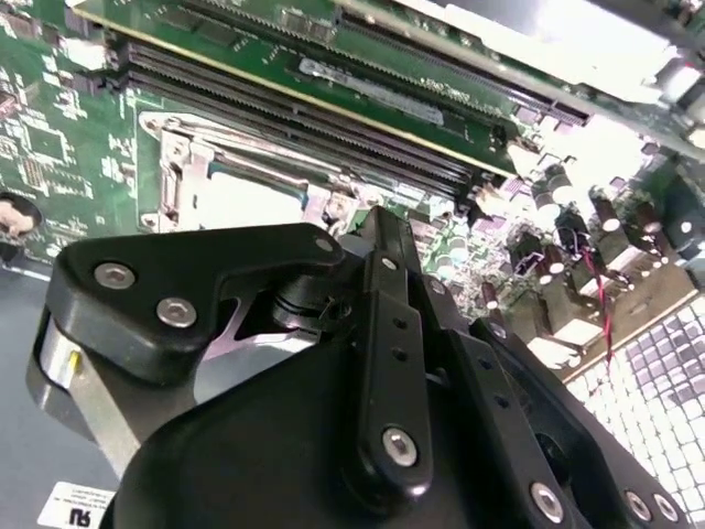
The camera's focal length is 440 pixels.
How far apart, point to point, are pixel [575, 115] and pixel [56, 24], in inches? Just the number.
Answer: 7.1
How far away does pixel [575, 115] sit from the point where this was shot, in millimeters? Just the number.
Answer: 143
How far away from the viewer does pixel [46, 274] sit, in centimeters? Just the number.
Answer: 24.6
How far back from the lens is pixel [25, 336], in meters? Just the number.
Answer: 0.222
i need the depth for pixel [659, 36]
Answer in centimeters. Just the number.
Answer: 7.3
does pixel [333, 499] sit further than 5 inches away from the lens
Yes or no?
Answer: no
